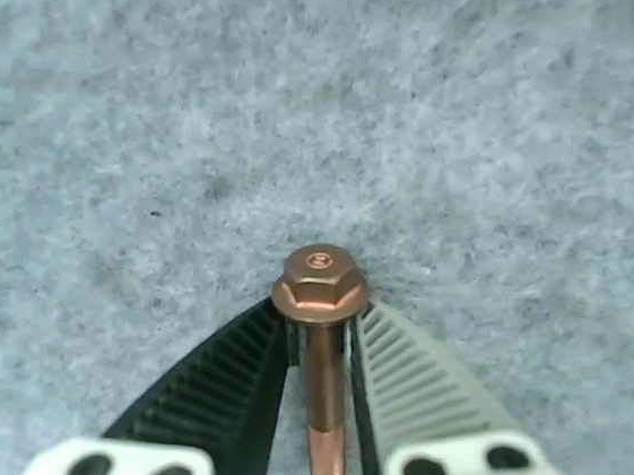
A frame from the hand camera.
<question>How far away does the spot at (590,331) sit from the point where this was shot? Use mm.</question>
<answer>about 116 mm</answer>
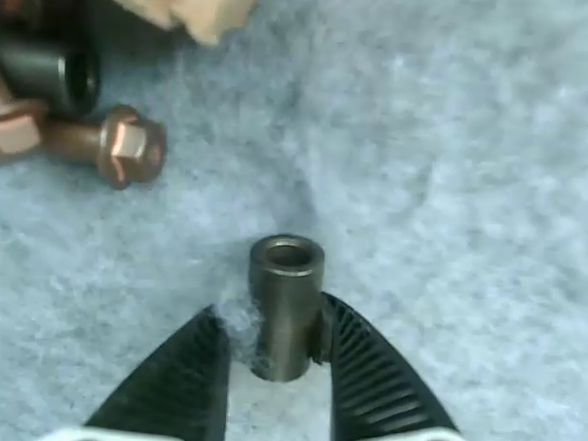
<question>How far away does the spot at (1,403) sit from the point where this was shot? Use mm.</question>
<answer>about 159 mm</answer>
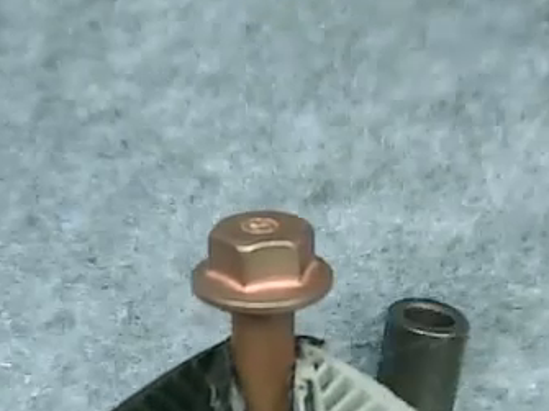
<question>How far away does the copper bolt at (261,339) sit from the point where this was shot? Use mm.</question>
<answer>about 113 mm</answer>
